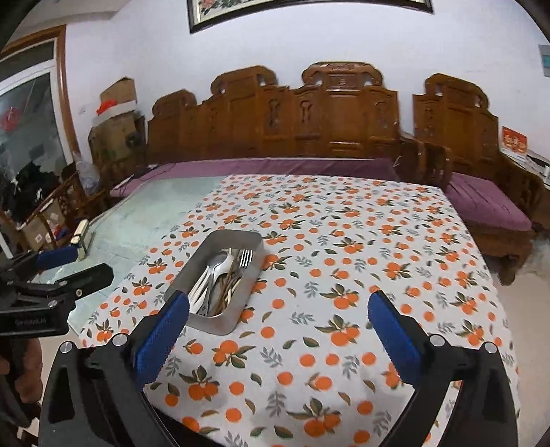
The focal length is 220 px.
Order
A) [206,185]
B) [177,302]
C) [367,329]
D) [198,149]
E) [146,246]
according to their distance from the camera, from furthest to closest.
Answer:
[198,149]
[206,185]
[146,246]
[367,329]
[177,302]

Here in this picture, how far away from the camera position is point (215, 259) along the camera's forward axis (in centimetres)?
43.1

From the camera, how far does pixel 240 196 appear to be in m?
0.72

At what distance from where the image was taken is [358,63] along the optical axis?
3.464 feet

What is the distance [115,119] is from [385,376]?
237.1 centimetres

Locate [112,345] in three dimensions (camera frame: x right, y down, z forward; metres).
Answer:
(-0.065, 0.048, 0.060)

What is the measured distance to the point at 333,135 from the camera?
129.2 centimetres

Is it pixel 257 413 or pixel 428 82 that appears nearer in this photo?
pixel 257 413

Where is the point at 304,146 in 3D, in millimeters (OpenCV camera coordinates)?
(191, -501, 1378)

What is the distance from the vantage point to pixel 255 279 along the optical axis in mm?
394

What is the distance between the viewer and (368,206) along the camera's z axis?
0.58 metres

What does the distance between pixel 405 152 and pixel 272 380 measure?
1.10 m

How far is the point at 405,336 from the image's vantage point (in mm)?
73

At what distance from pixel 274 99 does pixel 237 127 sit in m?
0.34

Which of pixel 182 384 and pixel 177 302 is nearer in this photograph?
pixel 177 302

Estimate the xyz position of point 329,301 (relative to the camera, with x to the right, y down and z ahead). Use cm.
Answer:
(9.1, 12.9, 34.6)

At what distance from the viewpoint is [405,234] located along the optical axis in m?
0.46

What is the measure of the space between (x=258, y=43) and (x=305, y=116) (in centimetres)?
68.0

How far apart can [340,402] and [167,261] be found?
458 mm

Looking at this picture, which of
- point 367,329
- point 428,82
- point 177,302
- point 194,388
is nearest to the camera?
point 177,302

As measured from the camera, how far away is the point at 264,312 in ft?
1.12

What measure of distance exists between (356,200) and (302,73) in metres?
1.11

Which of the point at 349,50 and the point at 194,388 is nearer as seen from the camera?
the point at 194,388
